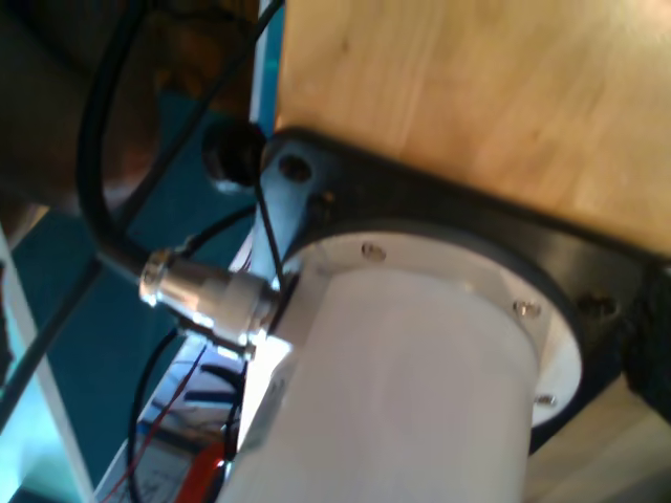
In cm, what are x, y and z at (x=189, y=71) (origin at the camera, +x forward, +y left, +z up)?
(125.9, 28.2, 36.1)

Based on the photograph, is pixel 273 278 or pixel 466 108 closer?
pixel 466 108

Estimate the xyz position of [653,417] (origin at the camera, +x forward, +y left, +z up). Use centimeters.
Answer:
(26.2, -13.0, -6.6)

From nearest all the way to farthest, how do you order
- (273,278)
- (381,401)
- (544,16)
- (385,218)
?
(544,16), (381,401), (385,218), (273,278)

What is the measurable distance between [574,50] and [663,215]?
61mm

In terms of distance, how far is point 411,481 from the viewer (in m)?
0.17

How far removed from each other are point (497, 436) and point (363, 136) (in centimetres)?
10.0

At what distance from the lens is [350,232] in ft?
0.70

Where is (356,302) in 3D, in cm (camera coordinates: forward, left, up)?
(20.7, -0.8, -1.5)

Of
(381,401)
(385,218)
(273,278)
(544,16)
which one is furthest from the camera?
(273,278)

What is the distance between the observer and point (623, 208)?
19.3cm

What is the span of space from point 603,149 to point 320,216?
0.10 metres

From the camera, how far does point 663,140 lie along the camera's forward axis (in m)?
0.17

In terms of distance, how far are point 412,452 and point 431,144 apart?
3.60 inches

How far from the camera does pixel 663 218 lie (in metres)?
0.19

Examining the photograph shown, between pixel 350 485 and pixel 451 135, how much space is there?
0.10 meters

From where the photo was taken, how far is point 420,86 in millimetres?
184

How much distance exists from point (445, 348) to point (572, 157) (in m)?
0.07

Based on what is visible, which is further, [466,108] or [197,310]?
[197,310]

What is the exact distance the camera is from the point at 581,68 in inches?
6.54

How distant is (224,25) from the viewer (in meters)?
1.14

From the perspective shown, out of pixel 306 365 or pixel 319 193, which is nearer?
pixel 306 365

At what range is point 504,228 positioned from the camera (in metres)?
0.20
